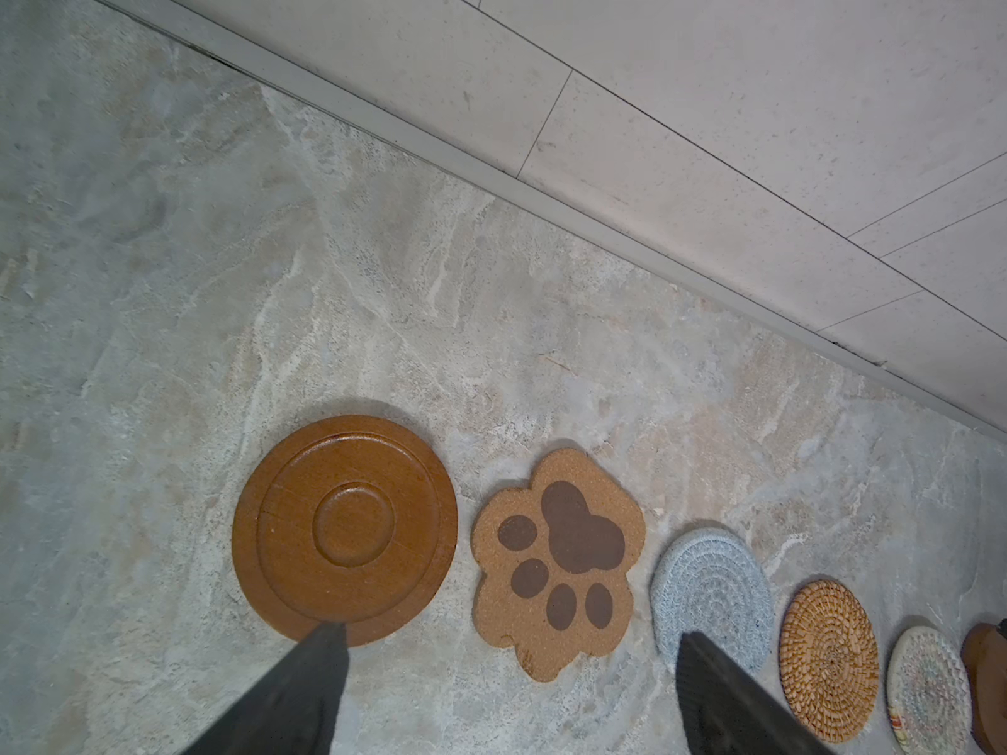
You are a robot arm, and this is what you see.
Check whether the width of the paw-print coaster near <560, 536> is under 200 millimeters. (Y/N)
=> Y
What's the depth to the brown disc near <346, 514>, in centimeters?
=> Its depth is about 22 centimeters.
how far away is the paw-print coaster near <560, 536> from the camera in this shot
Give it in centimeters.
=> It's roughly 27 centimeters from the lens.
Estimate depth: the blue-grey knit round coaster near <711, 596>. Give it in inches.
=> It's about 12 inches away.
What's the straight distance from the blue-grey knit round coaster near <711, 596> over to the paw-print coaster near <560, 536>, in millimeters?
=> Somewhere around 126 millimeters.
